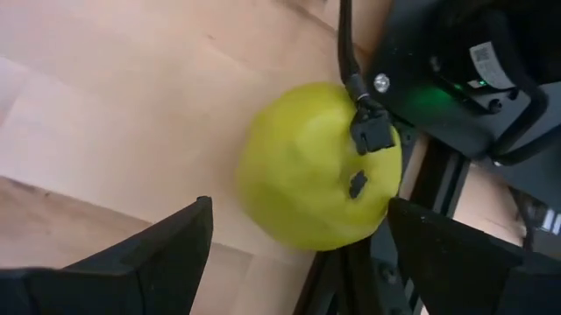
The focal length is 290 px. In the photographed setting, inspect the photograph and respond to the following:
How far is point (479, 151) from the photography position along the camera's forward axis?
0.172 meters

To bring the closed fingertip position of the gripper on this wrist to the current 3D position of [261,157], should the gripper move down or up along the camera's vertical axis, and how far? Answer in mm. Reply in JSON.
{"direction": "up", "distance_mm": 19}

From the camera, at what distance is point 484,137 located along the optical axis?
17.3cm

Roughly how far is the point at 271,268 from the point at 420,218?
96mm

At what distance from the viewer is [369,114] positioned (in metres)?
0.096

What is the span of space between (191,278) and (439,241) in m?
0.072

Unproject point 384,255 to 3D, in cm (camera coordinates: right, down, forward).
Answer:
(5.0, 4.5, 13.4)

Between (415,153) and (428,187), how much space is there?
2.2 centimetres

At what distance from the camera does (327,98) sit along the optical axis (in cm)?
10.0

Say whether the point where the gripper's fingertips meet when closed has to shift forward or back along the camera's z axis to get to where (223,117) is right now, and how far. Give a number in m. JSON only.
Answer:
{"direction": "forward", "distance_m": 0.037}

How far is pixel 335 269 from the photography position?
0.151 metres

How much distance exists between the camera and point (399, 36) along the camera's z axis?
0.151m

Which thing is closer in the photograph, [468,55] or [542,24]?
[542,24]

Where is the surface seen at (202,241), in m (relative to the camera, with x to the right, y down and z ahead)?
(-0.025, 0.027, 0.092)

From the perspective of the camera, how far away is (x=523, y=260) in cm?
6.1

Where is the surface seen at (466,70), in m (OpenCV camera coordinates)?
(0.104, -0.049, 0.157)

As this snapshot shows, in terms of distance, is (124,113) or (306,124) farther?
(124,113)

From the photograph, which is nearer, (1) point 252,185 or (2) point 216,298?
(1) point 252,185

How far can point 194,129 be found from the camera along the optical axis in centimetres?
14.2

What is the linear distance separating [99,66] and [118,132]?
3.1 cm

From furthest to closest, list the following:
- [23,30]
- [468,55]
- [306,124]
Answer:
[468,55] > [23,30] > [306,124]

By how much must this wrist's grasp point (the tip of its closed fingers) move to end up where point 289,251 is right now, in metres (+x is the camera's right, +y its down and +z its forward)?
(-0.004, 0.034, 0.053)

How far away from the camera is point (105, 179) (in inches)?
5.13

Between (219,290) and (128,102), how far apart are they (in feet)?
0.345

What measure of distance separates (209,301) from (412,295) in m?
0.110

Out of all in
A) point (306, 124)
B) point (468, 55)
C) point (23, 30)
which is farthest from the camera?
point (468, 55)

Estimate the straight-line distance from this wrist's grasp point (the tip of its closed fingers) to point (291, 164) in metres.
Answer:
0.022
